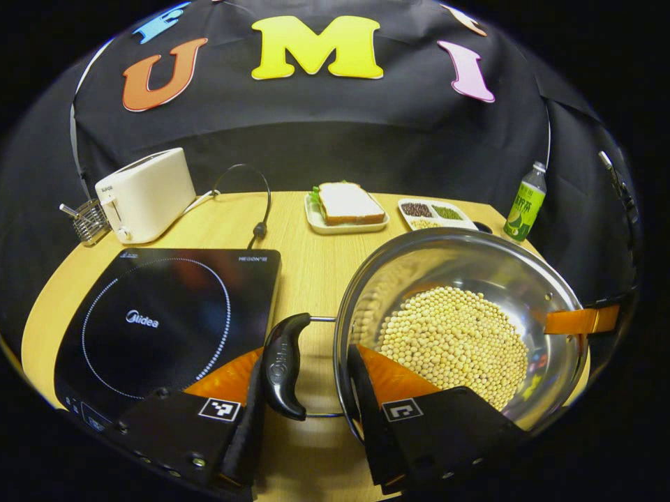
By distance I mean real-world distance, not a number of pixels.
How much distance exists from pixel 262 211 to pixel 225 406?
39.4cm

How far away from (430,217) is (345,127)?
31.4 cm

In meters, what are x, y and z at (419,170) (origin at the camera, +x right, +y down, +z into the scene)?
(0.237, -0.251, 0.549)

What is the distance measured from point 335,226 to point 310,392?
0.863 feet

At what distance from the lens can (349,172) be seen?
54.1 cm

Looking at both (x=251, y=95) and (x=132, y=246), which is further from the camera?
(x=251, y=95)

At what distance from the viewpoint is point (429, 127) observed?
46.4 centimetres

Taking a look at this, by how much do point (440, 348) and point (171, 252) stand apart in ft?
1.029

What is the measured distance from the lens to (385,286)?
0.192 meters

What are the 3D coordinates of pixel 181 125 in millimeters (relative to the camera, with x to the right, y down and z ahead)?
(-387, -376, 382)

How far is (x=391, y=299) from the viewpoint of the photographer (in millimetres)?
199

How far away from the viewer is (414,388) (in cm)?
7.9

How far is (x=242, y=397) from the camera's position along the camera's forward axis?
7.3 centimetres

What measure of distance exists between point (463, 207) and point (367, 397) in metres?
0.514

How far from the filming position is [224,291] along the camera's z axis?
183 mm

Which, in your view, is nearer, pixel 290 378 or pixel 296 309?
pixel 290 378

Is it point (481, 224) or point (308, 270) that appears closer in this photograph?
point (308, 270)

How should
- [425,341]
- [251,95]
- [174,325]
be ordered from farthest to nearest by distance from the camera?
1. [251,95]
2. [425,341]
3. [174,325]

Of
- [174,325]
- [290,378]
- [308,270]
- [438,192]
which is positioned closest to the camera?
[290,378]

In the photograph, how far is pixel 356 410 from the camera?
0.079 m

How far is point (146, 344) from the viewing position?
120 mm

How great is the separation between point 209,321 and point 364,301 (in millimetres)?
129

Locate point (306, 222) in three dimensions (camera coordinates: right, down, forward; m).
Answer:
(-0.048, -0.055, 0.374)
